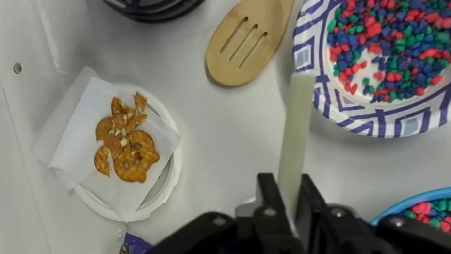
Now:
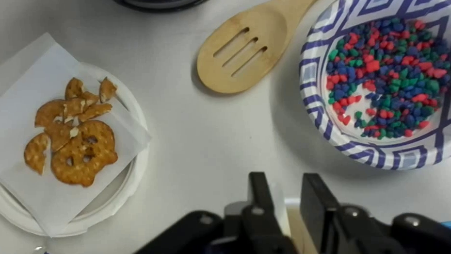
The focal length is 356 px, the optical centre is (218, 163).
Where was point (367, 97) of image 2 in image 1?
[373, 61]
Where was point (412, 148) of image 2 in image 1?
[417, 112]
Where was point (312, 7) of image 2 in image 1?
out of view
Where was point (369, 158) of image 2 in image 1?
[369, 130]
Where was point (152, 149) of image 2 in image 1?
[185, 145]
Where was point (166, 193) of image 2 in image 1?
[203, 179]
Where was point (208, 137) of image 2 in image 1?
[229, 127]
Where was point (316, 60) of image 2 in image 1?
[310, 41]
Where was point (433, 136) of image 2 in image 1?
[442, 94]
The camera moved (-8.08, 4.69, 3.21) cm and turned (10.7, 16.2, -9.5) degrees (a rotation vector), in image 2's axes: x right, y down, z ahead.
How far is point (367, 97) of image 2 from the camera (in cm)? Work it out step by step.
In image 1: (373, 61)
Lens distortion: small
With the camera's turn undone = (373, 61) rotated by (-10.7, -16.2, 9.5) degrees = (269, 151)
Parallax in x = 269 - 367 = -98 px
Pixels from centre = 269 - 218 = 51 px
Depth = (focal length * move right - pixels from centre * move ahead) / parallax = (356 * (-8.08) - 51 * 3.21) / (-98) = (-2876.48 - 163.71) / (-98) = -3040.19 / (-98) = 31.0 cm
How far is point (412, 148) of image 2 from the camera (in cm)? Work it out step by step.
In image 1: (417, 112)
Lens distortion: small
With the camera's turn undone = (417, 112) rotated by (-10.7, -16.2, 9.5) degrees = (300, 203)
Parallax in x = 300 - 412 = -112 px
Pixels from centre = 300 - 218 = 82 px
Depth = (focal length * move right - pixels from centre * move ahead) / parallax = (356 * (-8.08) - 82 * 3.21) / (-112) = (-2876.48 - 263.22) / (-112) = -3139.7 / (-112) = 28.0 cm
